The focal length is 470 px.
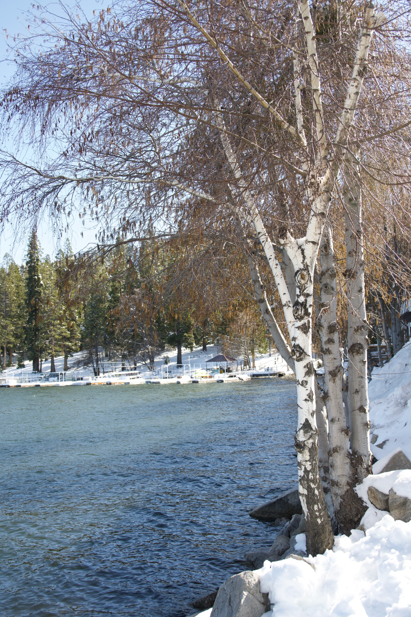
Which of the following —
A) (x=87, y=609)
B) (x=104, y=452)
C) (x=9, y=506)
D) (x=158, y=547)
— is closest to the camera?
(x=87, y=609)

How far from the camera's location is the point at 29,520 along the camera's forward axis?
392 inches

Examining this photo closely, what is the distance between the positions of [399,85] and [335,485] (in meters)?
4.86

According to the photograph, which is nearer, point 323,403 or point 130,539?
point 323,403

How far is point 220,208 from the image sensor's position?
583 cm

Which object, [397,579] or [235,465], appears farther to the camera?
[235,465]

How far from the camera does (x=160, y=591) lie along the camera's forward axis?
700cm

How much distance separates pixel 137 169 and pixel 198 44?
5.62 ft

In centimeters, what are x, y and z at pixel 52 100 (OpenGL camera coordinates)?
(-168, 229, -522)

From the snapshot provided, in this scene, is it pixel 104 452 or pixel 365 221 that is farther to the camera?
pixel 104 452

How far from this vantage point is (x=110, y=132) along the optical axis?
5793 mm

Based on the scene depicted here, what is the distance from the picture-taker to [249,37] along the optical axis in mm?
4883

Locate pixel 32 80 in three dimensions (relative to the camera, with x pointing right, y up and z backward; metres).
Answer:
(-1.92, 2.53, -5.27)

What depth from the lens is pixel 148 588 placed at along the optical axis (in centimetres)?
708

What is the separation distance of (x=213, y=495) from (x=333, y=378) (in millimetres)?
6112

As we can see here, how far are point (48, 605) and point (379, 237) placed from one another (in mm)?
6671

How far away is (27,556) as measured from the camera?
328 inches

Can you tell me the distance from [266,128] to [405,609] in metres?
4.70

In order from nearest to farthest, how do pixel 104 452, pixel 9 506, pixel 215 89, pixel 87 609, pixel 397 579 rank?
pixel 397 579, pixel 215 89, pixel 87 609, pixel 9 506, pixel 104 452

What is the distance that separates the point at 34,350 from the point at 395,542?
64665mm

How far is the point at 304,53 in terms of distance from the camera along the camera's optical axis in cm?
475

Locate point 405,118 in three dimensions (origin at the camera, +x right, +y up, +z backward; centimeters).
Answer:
(217, 206, -514)

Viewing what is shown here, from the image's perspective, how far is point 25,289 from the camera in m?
62.5
